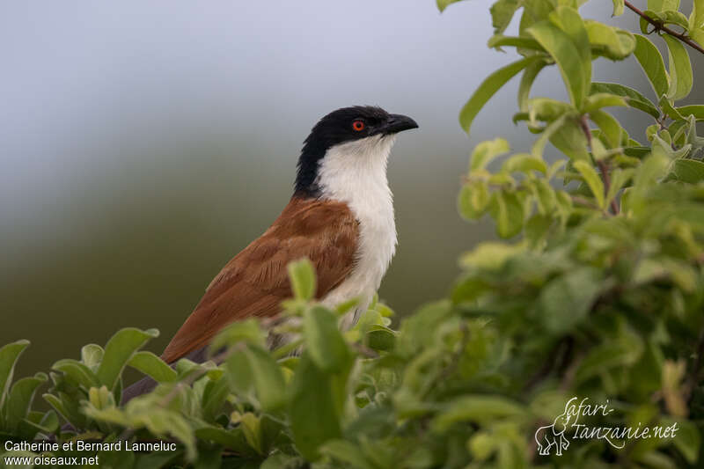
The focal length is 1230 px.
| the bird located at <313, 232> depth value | 714 mm |
